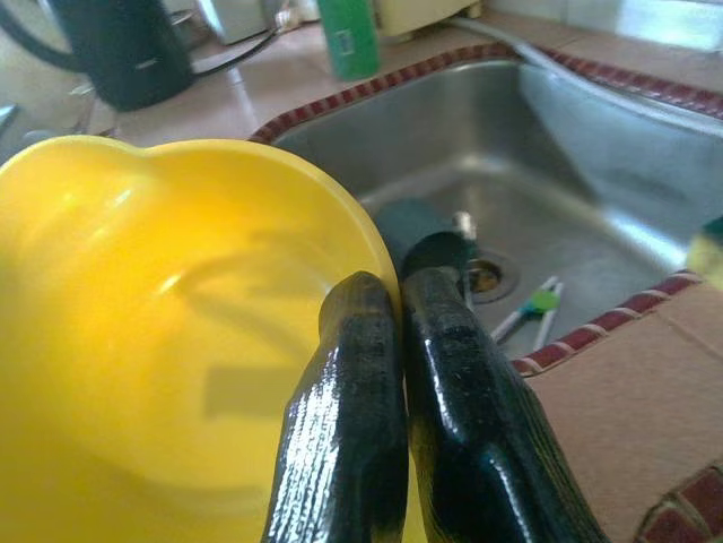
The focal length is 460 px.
Query: What depth does the camera see the surface at column 637, row 483 at (cm)? Roughly is fine.
Result: Approx. 17 centimeters
Query: Is the surface at column 577, row 404 nearer the camera than the surface at column 214, row 391, or is it the reverse?
Result: The surface at column 214, row 391
Query: Measure how much further back the surface at column 618, row 170 is relative to the surface at column 695, row 412. Measure in cm. Roughly is fine.
Result: Approx. 26 centimeters
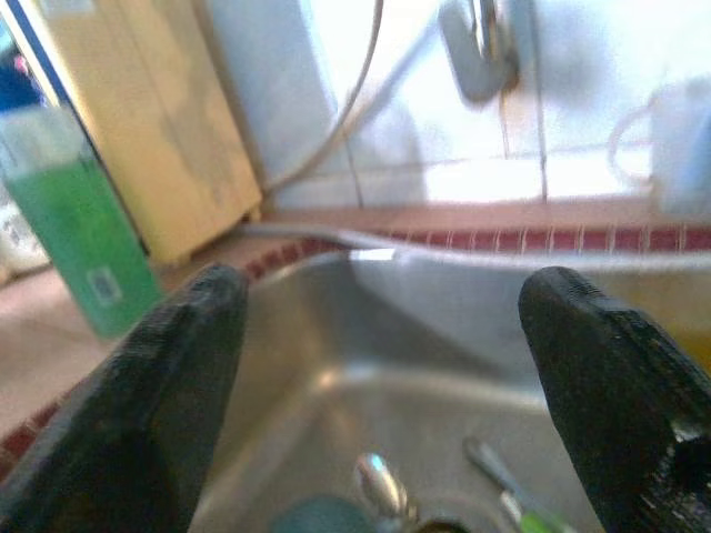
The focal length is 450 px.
Query: What depth does the camera see the surface at column 357, row 441 at (cm)? Roughly is fine.
Result: Approx. 40 centimeters
Query: Is the surface at column 224, row 274 nearer the camera than the surface at column 281, row 251, or is it the reverse?
Result: The surface at column 224, row 274
Query: Measure how much further back the surface at column 442, row 264 is relative to the surface at column 610, row 370. Measure in cm. Roughly is fine.
Result: Approx. 29 centimeters
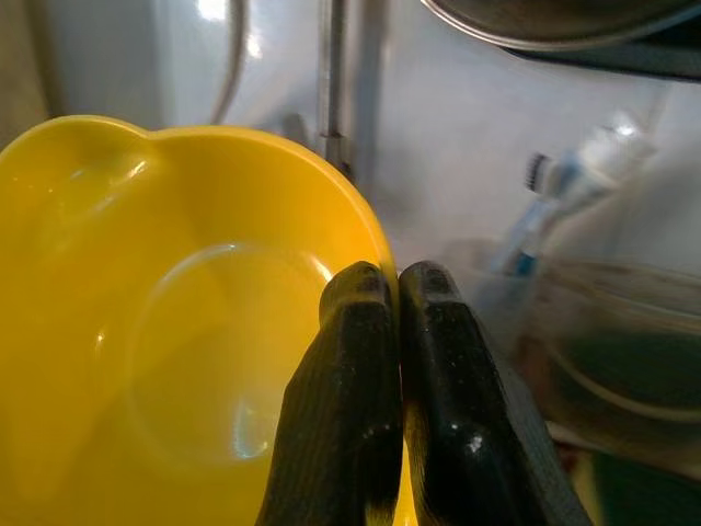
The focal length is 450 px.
Query: What depth does the camera see the surface at column 646, row 431 at (cm)? Roughly is fine.
Result: Approx. 24 centimeters
Query: Is the surface at column 550, row 43 nearer the camera than the surface at column 321, row 102, or is it the reverse?
Result: The surface at column 550, row 43
